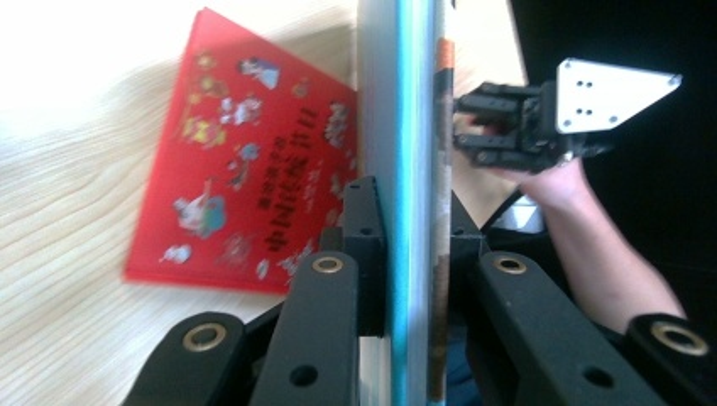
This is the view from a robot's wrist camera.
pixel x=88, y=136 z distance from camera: 20.6 cm
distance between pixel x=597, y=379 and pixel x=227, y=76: 25.0 cm
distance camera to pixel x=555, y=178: 34.2 cm
